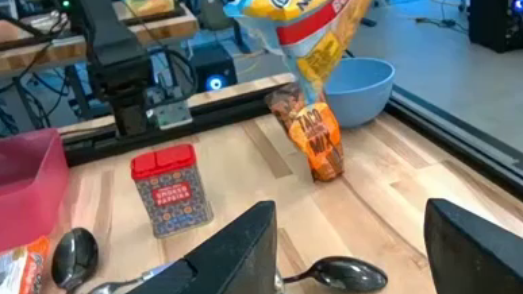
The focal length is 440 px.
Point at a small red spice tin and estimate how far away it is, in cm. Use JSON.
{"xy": [165, 174], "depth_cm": 44.5}
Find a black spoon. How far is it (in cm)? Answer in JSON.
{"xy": [75, 255], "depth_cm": 42.5}
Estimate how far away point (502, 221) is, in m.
0.427
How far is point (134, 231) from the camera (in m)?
0.488
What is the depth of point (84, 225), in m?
0.511
